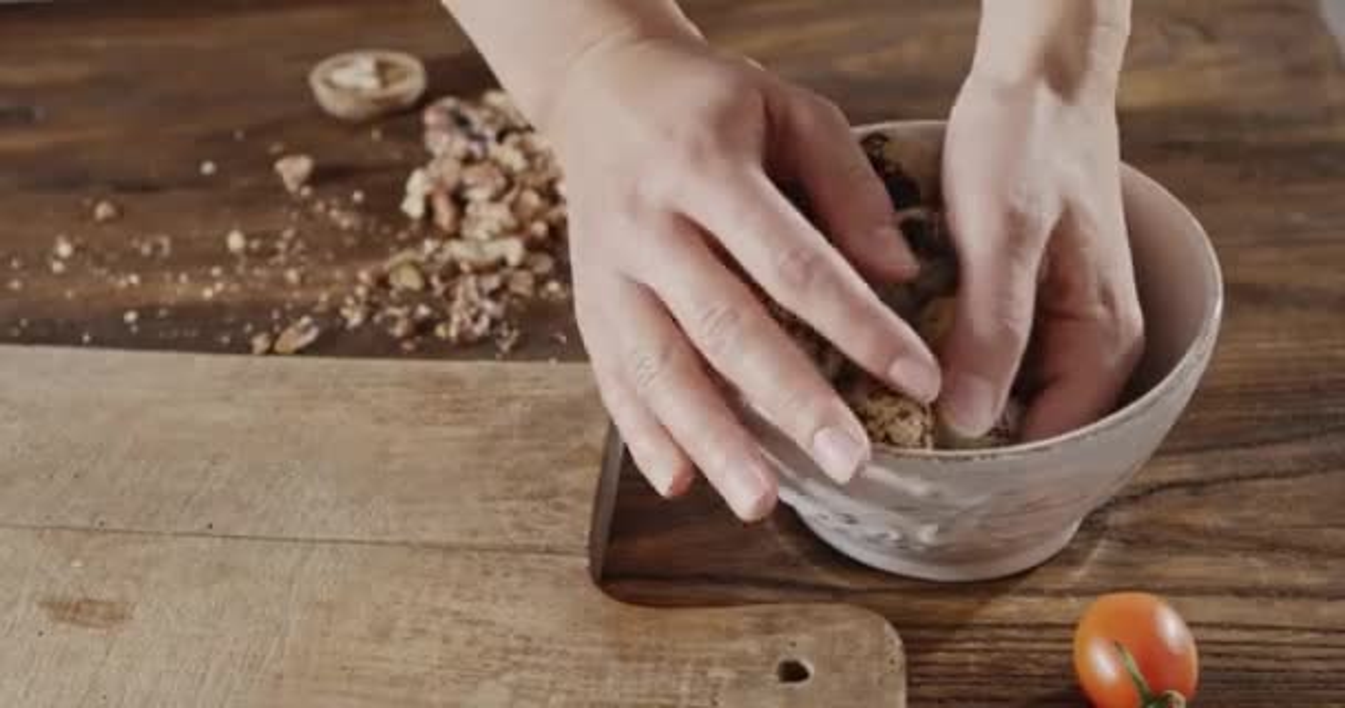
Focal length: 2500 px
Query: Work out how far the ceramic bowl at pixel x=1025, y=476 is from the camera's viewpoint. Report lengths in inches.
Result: 29.0 inches
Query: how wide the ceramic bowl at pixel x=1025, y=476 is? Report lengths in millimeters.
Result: 140 millimeters
